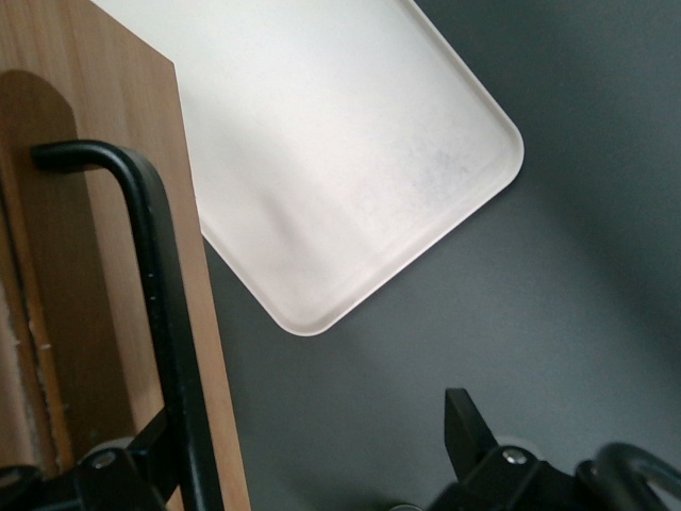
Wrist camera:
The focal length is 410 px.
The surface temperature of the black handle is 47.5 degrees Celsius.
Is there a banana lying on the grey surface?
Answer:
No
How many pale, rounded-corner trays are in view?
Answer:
One
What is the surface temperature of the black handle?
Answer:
The surface temperature of the black handle is 47.5 degrees Celsius.
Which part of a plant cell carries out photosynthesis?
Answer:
The chloroplast
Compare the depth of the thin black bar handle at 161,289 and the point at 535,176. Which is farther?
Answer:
the point at 535,176
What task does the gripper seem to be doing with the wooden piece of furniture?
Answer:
Opening or closing it by its handle
